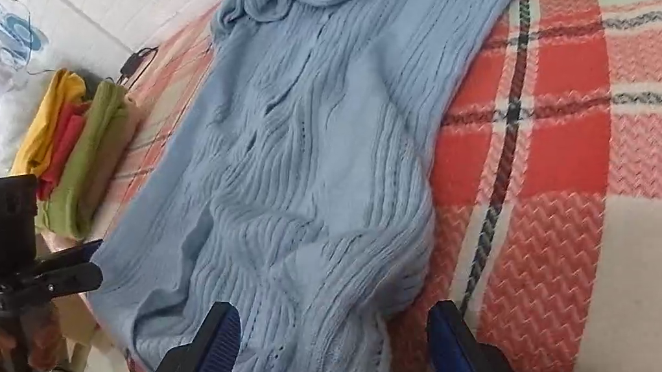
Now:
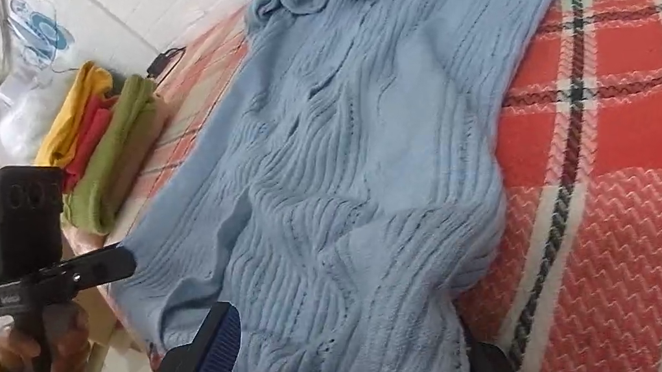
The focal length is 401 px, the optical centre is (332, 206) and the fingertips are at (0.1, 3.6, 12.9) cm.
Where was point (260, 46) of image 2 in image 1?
[224, 56]
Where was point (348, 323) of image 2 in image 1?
[295, 333]
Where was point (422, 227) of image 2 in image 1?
[349, 251]
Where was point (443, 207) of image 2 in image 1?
[372, 231]
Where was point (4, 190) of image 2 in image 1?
out of view
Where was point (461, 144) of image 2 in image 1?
[394, 168]
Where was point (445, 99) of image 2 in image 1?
[383, 121]
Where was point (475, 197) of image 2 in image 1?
[404, 220]
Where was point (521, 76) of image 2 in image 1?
[462, 94]
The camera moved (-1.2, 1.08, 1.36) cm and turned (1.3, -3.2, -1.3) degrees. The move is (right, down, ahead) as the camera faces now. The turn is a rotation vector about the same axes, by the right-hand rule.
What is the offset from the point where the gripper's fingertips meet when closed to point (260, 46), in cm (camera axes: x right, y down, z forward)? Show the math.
Match in image 1: (224, 56)
Lens distortion: significant, but it mostly cancels in the depth
With the camera's turn undone = (224, 56) rotated by (-1.3, 3.2, 1.3) degrees = (252, 66)
Shift in y = 66 - 46 = 20 px
Pixels from centre = 66 - 206 = -140 px
Depth = (focal length * move down - pixels from centre * move ahead) / shift = (401 * 1.08 - (-140) * 1.36) / 20 = (433.08 - (-190.4)) / 20 = 623.48 / 20 = 31.2 cm
Right of the camera: about -6.0 cm
Down from the camera: about -13.3 cm
Offset = (right, down, depth) - fingertips = (-6.0, -13.3, 31.2) - (0.1, 3.6, 12.9) = (-6.1, -16.9, 18.3) cm
Between the fingers? no
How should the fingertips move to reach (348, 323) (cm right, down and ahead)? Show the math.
Match in image 1: (295, 333)
Lens distortion: small
With the camera's turn undone = (295, 333) rotated by (-1.3, 3.2, 1.3) degrees = (314, 342)
Shift in x = 314 - 348 = -34 px
Pixels from centre = 314 - 332 = -18 px
Depth = (focal length * move right - pixels from centre * move ahead) / shift = (401 * (-1.2) - (-18) * 1.36) / (-34) = (-481.2 - (-24.48)) / (-34) = -456.72 / (-34) = 13.4 cm
Right of the camera = (x - centre x) * depth / focal length = (348 - 332) * 13.4 / 401 = 0.5 cm
Down from the camera = (y - centre y) * depth / focal length = (323 - 206) * 13.4 / 401 = 3.9 cm
Offset = (right, down, depth) - fingertips = (0.5, 3.9, 13.4) - (0.1, 3.6, 12.9) = (0.4, 0.3, 0.5) cm
Between the fingers? yes
